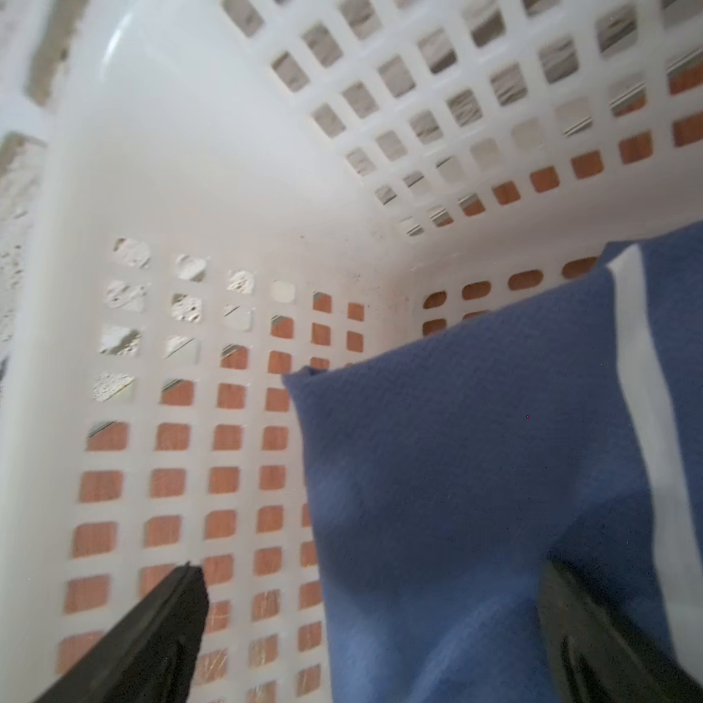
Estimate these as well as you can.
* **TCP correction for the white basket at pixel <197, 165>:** 49 mm left and 83 mm up
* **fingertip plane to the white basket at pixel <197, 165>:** 55 mm
